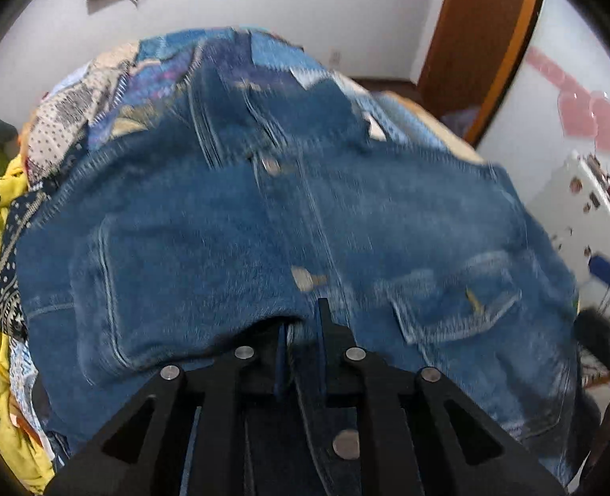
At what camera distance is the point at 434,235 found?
0.610 feet

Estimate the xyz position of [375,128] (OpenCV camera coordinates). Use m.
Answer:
(0.091, -0.154, 0.280)

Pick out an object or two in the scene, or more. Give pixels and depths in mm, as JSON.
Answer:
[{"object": "sleeve", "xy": [191, 283], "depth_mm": 114}]

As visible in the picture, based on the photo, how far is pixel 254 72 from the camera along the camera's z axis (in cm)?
39.0

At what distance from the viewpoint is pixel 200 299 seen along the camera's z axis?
109 mm

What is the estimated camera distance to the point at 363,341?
0.133m

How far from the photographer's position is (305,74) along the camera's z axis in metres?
0.450

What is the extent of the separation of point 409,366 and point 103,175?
26.5 centimetres

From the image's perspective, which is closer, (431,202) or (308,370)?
(308,370)

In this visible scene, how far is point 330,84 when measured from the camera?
0.238 metres

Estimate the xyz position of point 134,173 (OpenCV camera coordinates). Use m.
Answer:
(-0.139, -0.061, 0.157)

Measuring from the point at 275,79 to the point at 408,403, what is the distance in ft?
1.685

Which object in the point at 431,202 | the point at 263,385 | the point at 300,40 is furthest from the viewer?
the point at 300,40

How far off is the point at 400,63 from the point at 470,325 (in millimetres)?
2263

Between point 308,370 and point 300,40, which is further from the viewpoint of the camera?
point 300,40

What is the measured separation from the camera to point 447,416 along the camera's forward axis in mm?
44

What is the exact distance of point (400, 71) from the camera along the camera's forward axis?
1.605 metres

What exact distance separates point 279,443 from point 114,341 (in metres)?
0.103
